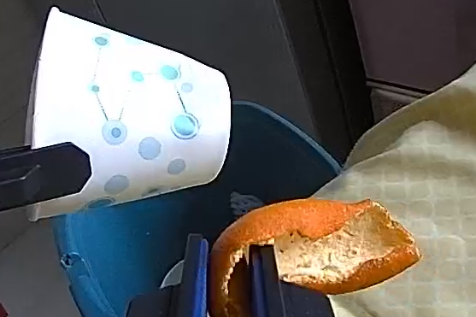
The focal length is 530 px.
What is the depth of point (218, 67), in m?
0.92
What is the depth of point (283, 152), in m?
0.42
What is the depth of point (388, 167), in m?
0.26
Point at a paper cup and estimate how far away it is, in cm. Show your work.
Pixel: (141, 106)
Endpoints: (28, 114), (230, 114)
Apparent span = 230 - 28 = 202 px
Actual span ≈ 8.2 cm
Depth = focal length × actual span / apparent span = 530 × 8.2 / 202 = 21.5 cm
